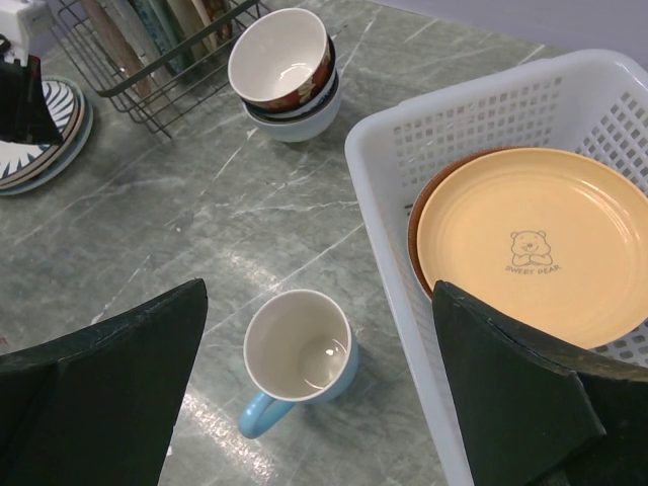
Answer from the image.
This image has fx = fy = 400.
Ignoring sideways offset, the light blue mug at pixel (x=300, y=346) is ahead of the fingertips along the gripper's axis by 0.080 m.
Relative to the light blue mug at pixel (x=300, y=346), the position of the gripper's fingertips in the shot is higher.
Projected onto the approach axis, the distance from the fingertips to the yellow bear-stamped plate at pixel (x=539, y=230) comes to 0.163 m.
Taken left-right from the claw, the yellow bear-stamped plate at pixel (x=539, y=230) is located 0.197 m right.
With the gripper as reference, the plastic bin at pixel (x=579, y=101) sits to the right.
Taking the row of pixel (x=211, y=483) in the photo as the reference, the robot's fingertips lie above it.
